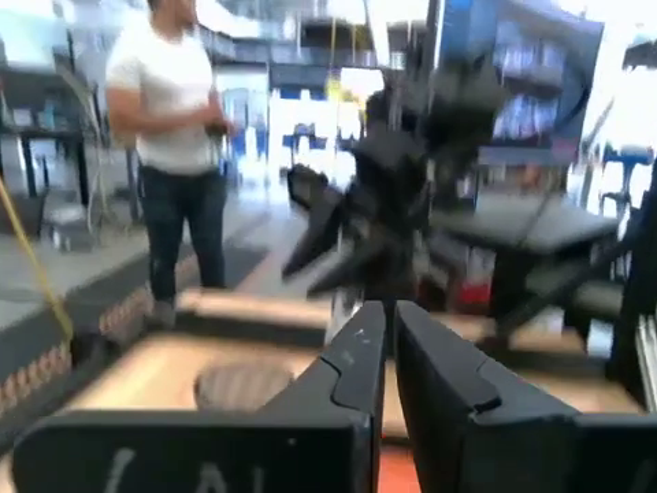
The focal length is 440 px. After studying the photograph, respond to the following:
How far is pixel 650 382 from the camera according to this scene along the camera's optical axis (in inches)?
22.65

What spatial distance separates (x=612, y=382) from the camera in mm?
636

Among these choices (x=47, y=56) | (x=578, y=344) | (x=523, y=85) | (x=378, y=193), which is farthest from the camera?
(x=47, y=56)

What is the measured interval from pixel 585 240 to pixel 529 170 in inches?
12.06

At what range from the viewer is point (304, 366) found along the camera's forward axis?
65.3cm

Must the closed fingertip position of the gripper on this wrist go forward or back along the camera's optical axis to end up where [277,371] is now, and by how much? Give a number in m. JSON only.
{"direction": "forward", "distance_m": 0.327}

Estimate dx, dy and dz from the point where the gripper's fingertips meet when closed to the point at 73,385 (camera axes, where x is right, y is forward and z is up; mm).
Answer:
(-331, 447, -153)

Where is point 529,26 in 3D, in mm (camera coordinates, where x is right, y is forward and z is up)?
(501, 1083, 549)

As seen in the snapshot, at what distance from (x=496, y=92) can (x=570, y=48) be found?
1.080m

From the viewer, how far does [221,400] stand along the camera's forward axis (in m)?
0.406

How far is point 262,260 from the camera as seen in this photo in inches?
150.84

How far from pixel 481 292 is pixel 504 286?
0.160 ft

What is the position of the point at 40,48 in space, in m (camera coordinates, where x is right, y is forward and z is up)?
(-3.221, 5.050, 2.213)

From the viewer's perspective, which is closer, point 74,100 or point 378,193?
point 378,193

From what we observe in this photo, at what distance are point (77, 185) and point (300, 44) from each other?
3014 millimetres

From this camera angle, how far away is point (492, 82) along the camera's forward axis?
37.1 cm

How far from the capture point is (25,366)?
2.124m

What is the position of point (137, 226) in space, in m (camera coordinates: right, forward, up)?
(-1.989, 4.689, 0.206)

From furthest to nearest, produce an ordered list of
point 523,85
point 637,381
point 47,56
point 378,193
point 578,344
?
point 47,56
point 523,85
point 578,344
point 637,381
point 378,193

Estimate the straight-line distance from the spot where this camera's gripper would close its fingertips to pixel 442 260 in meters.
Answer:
0.243

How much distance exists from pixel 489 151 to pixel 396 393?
29.90 inches

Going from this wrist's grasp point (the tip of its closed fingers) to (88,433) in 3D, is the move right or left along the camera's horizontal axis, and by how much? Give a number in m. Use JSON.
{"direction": "left", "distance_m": 0.033}

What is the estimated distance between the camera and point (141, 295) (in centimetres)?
303.8

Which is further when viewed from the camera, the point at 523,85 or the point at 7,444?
the point at 523,85

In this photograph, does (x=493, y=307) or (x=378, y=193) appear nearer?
(x=378, y=193)

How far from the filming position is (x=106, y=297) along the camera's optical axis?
2.961 m

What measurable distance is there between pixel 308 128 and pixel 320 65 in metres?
0.773
